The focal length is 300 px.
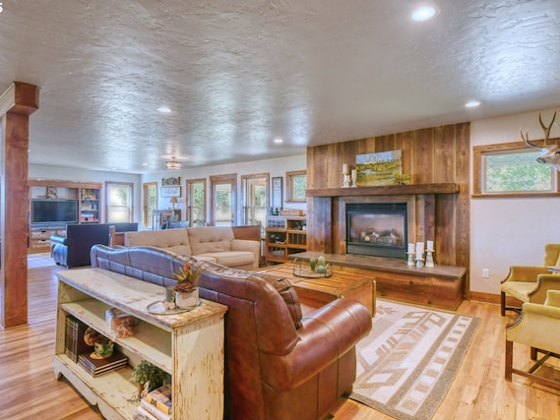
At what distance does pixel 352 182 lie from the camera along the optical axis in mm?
5190

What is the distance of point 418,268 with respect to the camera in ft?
13.8

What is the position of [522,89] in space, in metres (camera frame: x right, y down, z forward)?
(2.40, -1.20, 3.06)

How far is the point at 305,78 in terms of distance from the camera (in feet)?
9.03

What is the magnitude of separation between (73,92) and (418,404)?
405cm

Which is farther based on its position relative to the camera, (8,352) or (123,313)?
(8,352)

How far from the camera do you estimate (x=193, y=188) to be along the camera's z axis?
9.28 meters

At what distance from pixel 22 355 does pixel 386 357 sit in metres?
3.10

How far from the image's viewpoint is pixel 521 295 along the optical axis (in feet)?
10.1

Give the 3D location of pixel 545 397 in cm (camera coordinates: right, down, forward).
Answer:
(178, 126, 207)

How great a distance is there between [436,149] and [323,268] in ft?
8.47

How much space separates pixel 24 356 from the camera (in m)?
2.51

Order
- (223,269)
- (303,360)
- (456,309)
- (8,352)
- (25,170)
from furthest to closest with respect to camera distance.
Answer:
(456,309) > (25,170) > (8,352) > (223,269) > (303,360)

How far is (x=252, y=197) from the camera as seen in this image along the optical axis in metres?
7.91

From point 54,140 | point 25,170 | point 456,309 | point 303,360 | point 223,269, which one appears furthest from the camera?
point 54,140

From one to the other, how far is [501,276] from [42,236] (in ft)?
34.7

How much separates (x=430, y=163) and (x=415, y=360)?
299cm

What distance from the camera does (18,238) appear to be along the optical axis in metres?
3.04

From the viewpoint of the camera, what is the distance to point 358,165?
17.1 feet

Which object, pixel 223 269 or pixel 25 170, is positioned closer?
pixel 223 269

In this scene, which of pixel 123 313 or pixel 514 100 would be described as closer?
pixel 123 313

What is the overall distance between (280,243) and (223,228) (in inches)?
55.7

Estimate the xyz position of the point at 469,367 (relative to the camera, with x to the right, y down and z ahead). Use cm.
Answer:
(152, 126, 246)
